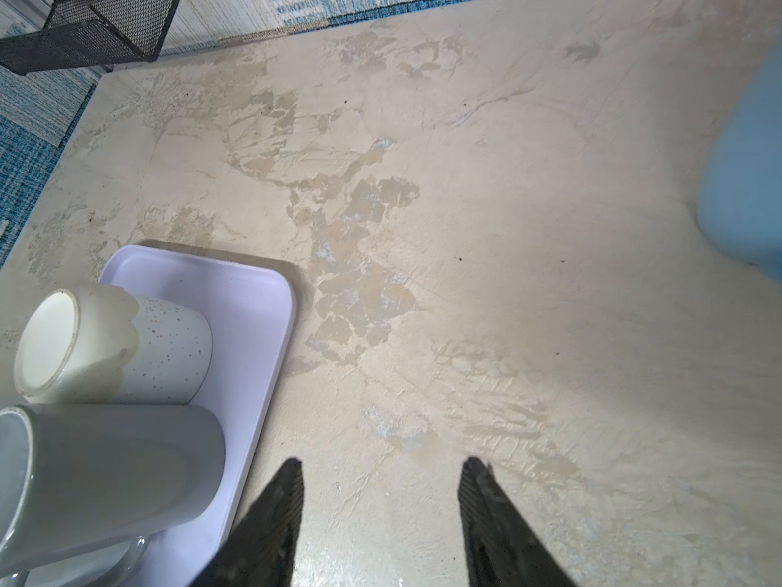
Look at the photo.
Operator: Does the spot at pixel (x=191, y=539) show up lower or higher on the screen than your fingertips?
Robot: lower
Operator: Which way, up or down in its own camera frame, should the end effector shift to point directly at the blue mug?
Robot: up
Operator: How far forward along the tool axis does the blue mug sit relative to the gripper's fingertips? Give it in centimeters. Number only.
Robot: 7.3
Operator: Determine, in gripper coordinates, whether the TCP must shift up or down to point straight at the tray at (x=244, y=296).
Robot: down
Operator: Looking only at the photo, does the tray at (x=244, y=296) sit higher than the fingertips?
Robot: yes
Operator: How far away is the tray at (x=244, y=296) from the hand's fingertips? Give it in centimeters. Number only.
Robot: 23.7
